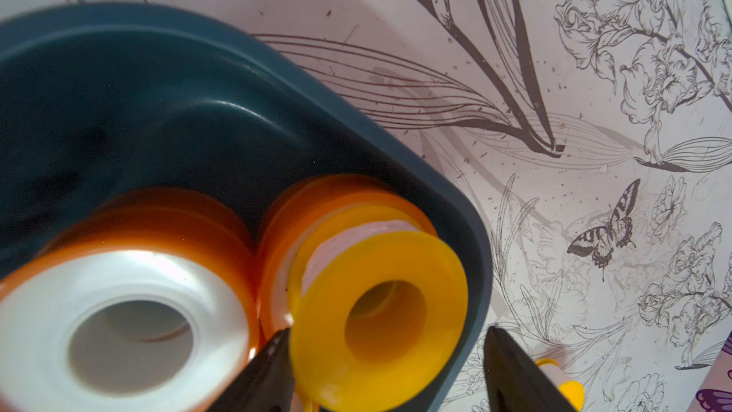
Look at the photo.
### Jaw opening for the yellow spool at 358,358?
Looks like 2.3 inches.

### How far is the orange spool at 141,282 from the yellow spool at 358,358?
Roughly 2.6 inches in a straight line.

